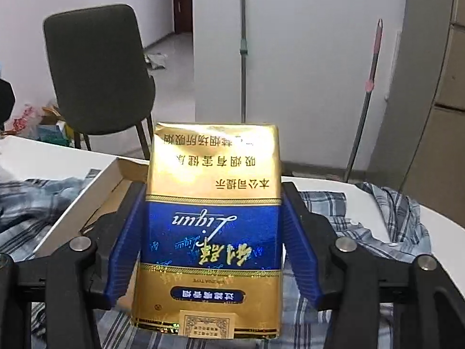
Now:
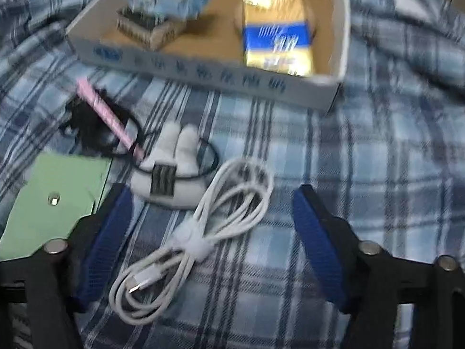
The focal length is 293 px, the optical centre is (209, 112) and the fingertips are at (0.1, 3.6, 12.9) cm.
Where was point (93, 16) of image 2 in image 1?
[59, 233]
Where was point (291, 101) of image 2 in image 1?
[220, 341]
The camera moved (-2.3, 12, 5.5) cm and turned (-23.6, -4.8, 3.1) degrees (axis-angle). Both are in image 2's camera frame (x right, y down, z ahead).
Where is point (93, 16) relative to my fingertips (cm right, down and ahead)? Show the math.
Same point in image 1: (59, 233)
Lens distortion: too large to triangulate
Depth ~ 27.5 cm
Right of the camera ~ -11.9 cm
Down from the camera ~ -9.9 cm
From the fingertips = (right, down, depth) - fingertips = (-11.9, -9.9, 27.5) - (0.1, 3.6, 12.9) = (-12.0, -13.5, 14.6) cm
Would the fingertips close on that exact spot? no
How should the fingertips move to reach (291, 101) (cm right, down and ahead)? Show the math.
Same point in image 1: (220, 341)
Lens distortion: too large to triangulate
Depth ~ 21.2 cm
Right of the camera ~ 6.1 cm
Down from the camera ~ -0.8 cm
From the fingertips = (right, down, depth) - fingertips = (6.1, -0.8, 21.2) - (0.1, 3.6, 12.9) = (6.0, -4.4, 8.3) cm
Would the fingertips close on that exact spot? no
